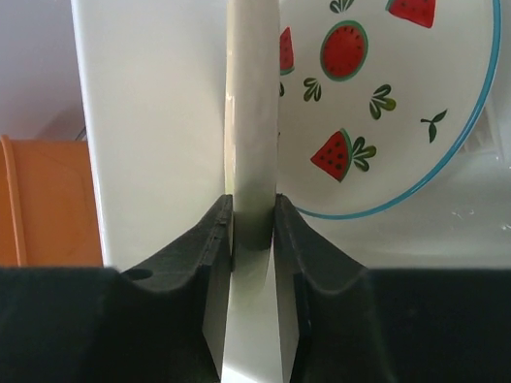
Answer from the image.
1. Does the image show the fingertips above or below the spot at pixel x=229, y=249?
above
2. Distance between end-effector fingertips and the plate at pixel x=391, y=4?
approx. 159 mm
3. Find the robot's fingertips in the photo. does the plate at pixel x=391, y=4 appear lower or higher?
higher
